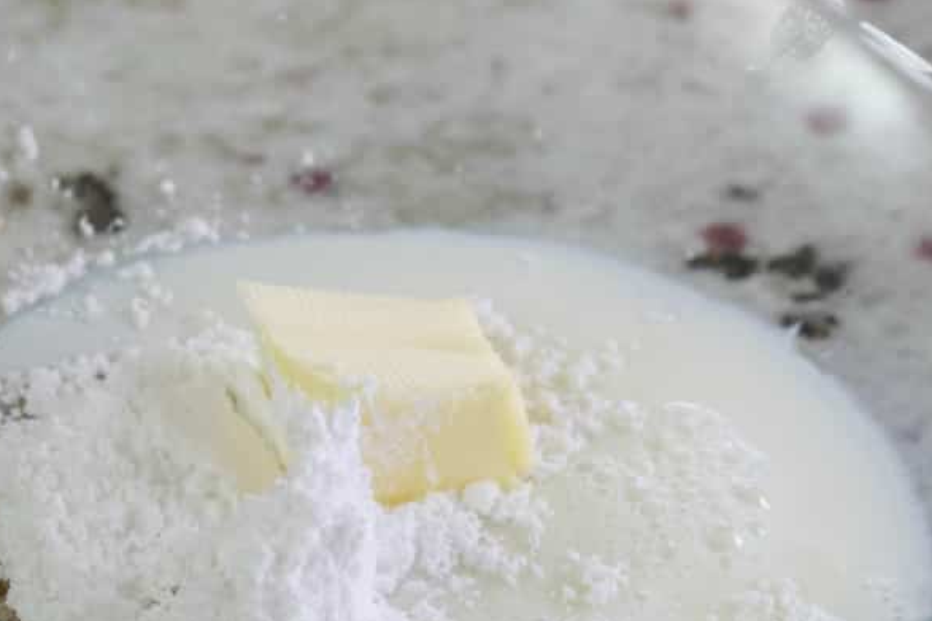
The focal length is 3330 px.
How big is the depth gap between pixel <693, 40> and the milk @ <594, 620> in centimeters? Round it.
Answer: 10 cm
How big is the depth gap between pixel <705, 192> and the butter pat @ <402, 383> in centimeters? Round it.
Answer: 8 cm
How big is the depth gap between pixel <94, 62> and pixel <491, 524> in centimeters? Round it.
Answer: 9 cm
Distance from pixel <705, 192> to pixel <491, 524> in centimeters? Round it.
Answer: 10 cm
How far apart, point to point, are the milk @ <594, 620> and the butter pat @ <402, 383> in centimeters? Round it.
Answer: 4 cm
